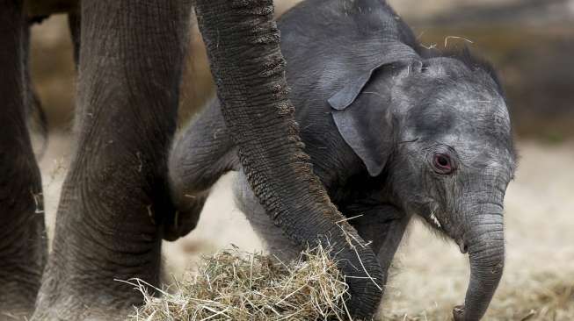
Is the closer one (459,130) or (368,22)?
(459,130)

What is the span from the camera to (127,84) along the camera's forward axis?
32.2 ft

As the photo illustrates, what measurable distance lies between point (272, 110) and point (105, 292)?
274cm

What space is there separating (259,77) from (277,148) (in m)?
0.25

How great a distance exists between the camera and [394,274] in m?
10.1

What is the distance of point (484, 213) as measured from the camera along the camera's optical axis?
7801mm

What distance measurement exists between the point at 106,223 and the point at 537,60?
47.4ft

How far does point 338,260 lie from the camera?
308 inches

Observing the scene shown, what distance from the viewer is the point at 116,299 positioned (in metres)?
10.5

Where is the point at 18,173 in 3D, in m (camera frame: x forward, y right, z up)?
(11.17, -1.26, -0.06)

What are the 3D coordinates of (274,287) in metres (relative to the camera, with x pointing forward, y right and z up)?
(8.00, -0.04, -0.43)

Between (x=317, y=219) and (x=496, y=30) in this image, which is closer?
(x=317, y=219)

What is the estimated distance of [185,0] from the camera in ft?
32.5

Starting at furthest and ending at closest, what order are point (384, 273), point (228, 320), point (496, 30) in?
point (496, 30), point (384, 273), point (228, 320)

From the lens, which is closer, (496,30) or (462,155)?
(462,155)

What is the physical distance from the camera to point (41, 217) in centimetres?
1151

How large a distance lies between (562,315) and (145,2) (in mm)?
2815

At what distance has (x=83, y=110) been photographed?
10.1 m

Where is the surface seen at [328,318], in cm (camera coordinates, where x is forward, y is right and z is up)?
(785, 14, -52)

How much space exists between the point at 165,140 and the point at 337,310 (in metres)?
2.65

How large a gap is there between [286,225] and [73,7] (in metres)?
4.01

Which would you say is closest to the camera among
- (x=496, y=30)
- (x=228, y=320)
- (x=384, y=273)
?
(x=228, y=320)

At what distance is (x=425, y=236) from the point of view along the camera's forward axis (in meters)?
17.7
